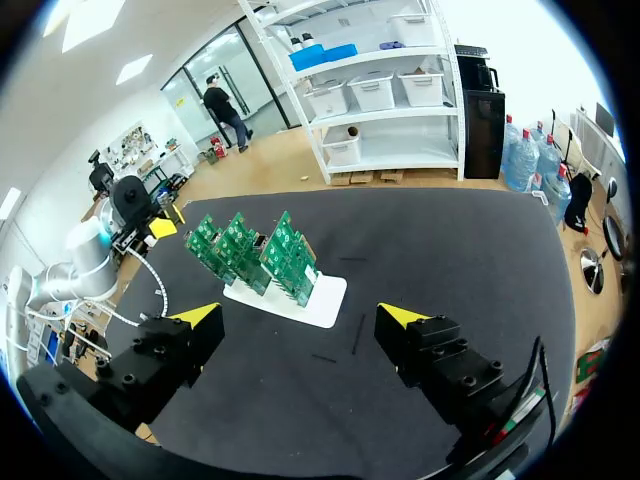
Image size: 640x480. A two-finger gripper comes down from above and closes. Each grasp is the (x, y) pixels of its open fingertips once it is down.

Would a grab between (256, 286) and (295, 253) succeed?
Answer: No

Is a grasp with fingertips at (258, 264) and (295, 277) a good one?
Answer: Yes

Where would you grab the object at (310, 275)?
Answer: [[270, 282], [297, 225]]

